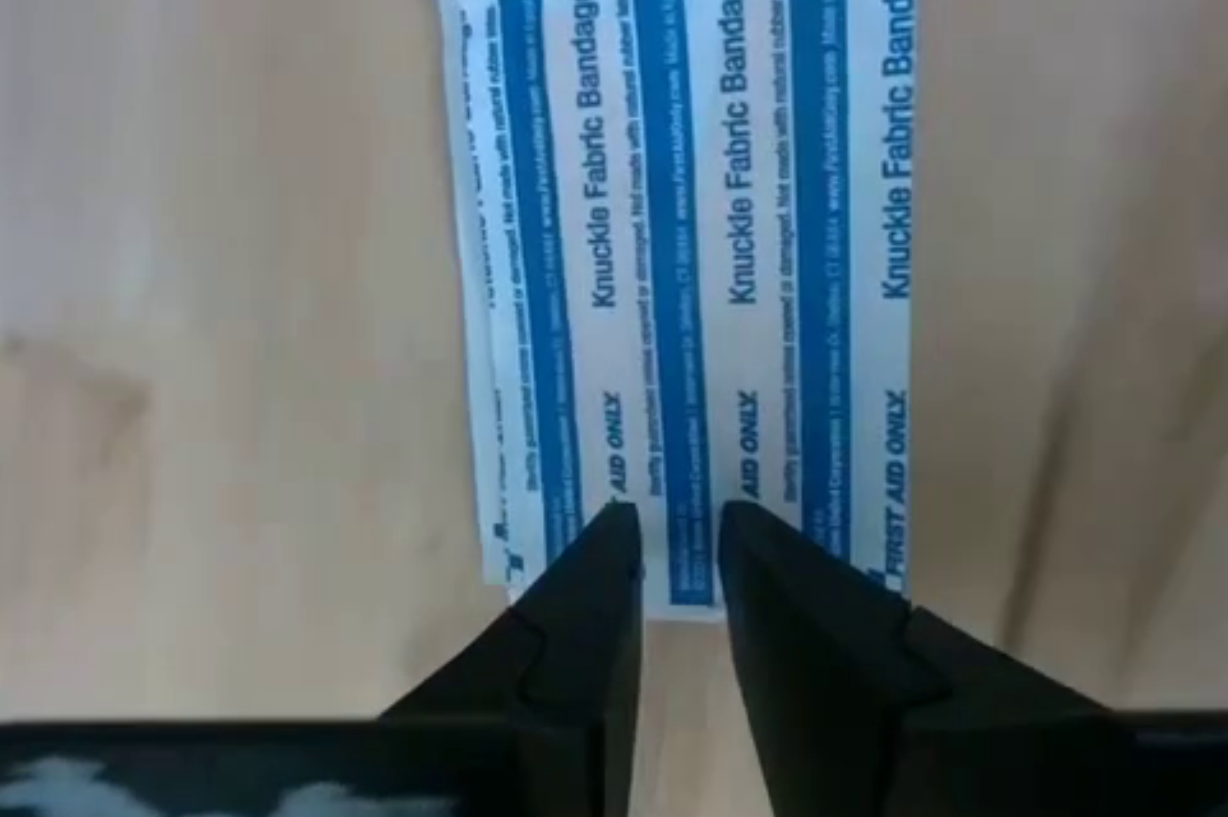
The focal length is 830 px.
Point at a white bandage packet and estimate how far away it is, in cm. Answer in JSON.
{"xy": [680, 90], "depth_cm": 9.7}
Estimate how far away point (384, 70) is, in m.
0.11
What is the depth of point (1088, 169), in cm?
8.7
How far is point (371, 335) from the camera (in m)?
0.11
